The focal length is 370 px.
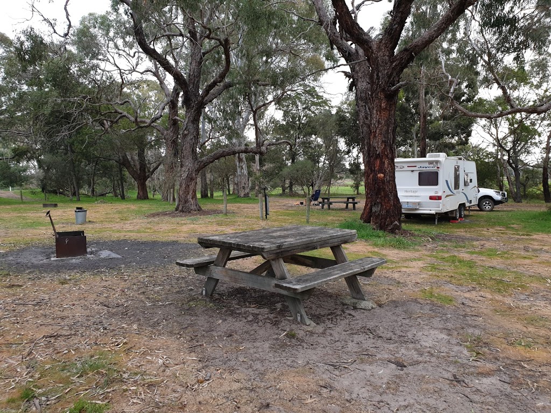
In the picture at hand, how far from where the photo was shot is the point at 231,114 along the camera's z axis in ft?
56.6

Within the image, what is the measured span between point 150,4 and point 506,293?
1204cm

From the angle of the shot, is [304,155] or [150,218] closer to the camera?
[150,218]

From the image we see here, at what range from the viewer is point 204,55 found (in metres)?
16.4

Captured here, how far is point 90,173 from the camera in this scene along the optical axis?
33656 millimetres

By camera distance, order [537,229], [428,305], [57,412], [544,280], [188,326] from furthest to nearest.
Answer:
[537,229], [544,280], [428,305], [188,326], [57,412]

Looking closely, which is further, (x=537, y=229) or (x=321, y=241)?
(x=537, y=229)

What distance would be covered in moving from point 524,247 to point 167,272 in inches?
293

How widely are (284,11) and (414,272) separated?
1078 cm

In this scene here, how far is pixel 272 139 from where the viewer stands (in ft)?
127

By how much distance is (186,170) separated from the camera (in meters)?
16.8

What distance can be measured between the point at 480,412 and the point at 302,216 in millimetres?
12998

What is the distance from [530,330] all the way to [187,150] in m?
15.1

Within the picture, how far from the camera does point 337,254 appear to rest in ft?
14.7

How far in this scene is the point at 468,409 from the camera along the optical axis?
2.22 meters

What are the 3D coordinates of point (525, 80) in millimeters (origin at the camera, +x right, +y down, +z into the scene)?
(13141, -6606, 19484)

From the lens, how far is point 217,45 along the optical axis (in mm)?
14727

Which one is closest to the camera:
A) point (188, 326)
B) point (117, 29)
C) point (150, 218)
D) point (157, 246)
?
point (188, 326)

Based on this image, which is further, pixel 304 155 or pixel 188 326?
pixel 304 155

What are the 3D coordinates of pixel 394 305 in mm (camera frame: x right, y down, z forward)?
(1338, 1114, 4180)

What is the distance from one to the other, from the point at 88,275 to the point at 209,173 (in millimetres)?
30841

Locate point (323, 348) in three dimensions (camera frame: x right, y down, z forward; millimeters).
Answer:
(392, 1170, 3047)

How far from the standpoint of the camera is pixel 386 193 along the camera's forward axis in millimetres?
9742
